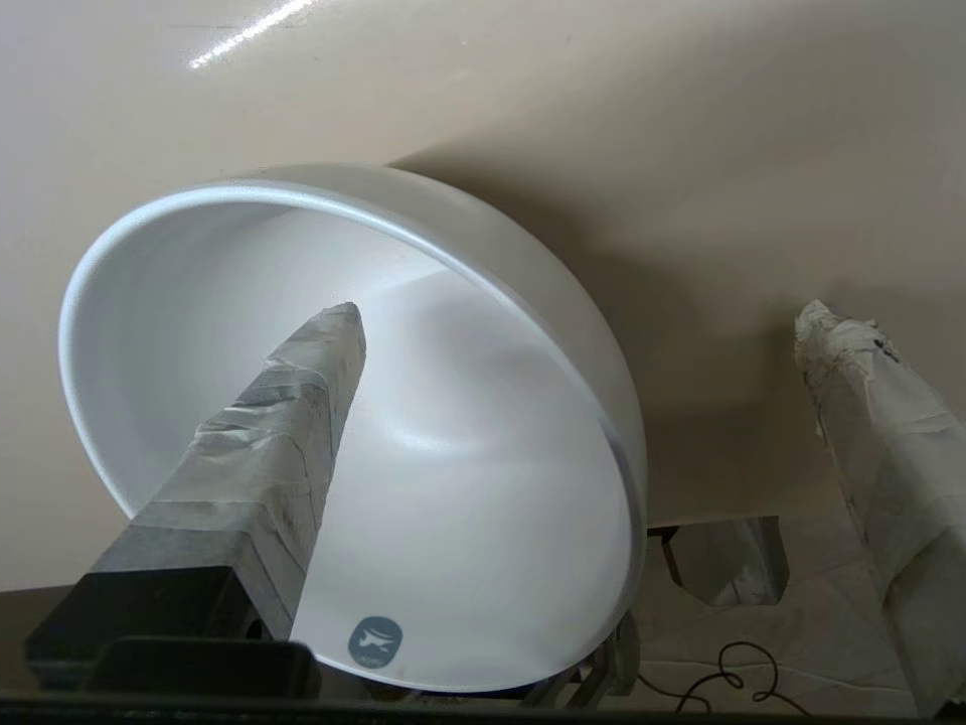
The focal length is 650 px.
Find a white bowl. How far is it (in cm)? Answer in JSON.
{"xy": [480, 537], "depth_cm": 14.0}
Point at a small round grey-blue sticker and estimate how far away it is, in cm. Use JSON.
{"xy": [377, 632], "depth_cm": 13.6}
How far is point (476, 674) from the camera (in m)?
0.127
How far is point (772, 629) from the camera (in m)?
1.433
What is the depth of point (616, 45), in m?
0.123
